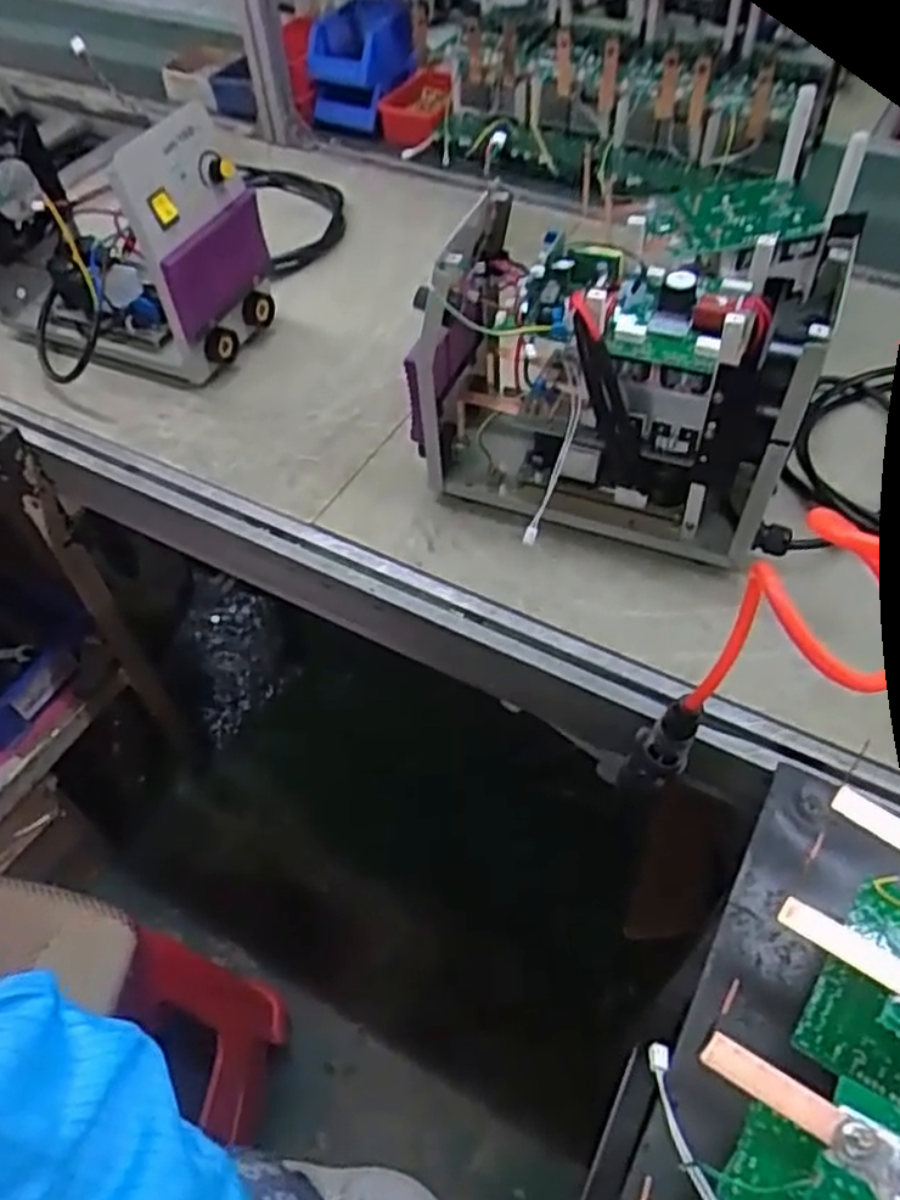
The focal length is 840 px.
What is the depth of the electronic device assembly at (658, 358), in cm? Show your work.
Endpoints: (414, 296), (812, 397)
True size ~ 34.6 cm
Size in the image = sqrt((812 - 414)**2 + (397 - 296)**2) = 411 px
Distance = focal length * true size / size in the image = 840 * 34.6 / 411 = 70.7 cm
